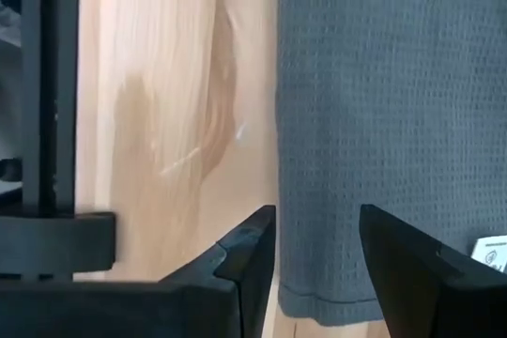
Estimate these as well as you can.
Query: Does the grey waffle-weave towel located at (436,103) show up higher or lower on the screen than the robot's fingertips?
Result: higher
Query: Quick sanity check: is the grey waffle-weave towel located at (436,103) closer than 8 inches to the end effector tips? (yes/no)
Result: yes
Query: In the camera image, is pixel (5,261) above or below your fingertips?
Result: below
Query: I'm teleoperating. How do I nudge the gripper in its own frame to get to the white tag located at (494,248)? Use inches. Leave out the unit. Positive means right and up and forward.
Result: (+3.6, -1.3, +1.2)
